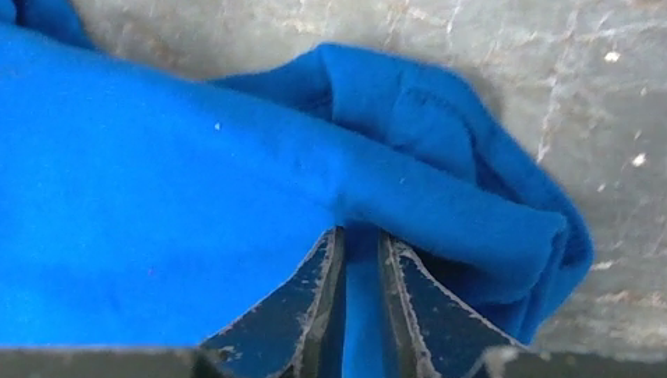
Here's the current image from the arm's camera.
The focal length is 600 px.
**What distance is point (664, 56) from the camera at in cm? No need to be exact.**
14

**depth check: point (487, 222) vs point (76, 156), which is farther**
point (76, 156)

**In this image, is point (575, 85) over 6 centimeters away from the camera?**
Yes

**How far into the scene is point (236, 9), counting from the camera in cm? No need to be exact.**
18

**What's the distance to point (512, 6) from the camera position in cm? No need to be exact.**
15

**I'm wondering how far point (76, 156) is from point (664, 56). Report lengths in cm. No need to be exact.**
16

